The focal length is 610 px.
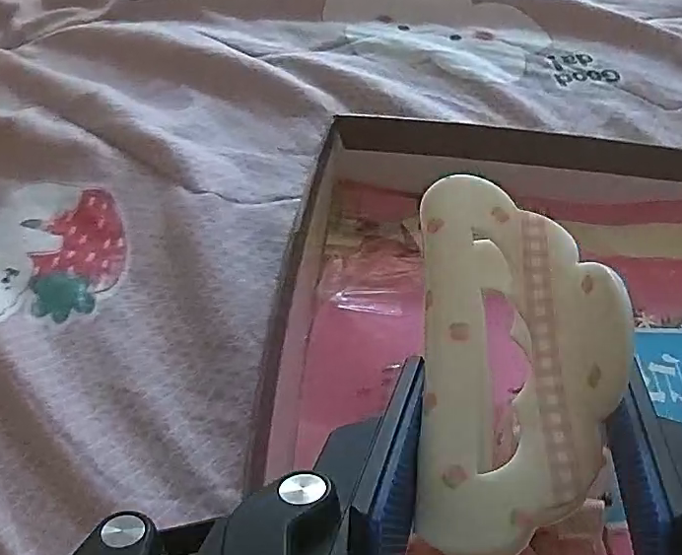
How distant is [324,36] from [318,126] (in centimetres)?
9.3

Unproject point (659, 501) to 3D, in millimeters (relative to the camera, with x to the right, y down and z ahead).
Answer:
(42, 32, 71)

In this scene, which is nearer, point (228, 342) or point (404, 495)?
point (404, 495)

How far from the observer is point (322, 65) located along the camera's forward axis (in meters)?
0.331

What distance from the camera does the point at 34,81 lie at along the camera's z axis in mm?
318

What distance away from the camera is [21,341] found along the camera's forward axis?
21.4 cm

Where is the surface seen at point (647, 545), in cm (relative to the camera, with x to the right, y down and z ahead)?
(4.0, 3.9, 7.1)

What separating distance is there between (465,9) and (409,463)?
14.03 inches

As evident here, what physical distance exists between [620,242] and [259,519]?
0.224 m

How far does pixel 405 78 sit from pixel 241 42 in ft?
0.341

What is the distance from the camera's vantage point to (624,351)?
0.337 ft

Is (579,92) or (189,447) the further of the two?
(579,92)

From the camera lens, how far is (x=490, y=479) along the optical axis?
0.104 metres

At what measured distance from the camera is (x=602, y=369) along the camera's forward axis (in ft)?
0.340

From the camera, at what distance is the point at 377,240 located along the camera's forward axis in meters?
0.255

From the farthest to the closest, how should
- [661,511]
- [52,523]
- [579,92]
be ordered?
[579,92] > [52,523] > [661,511]

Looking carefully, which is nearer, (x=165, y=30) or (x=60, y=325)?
(x=60, y=325)

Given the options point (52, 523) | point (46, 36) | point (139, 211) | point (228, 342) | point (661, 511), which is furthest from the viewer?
point (46, 36)

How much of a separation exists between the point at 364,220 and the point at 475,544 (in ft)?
0.578

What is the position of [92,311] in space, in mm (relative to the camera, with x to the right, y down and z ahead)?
(-100, 14, 226)

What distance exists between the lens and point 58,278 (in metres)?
0.237

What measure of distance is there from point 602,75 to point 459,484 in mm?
316

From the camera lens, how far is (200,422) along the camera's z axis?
0.655 feet
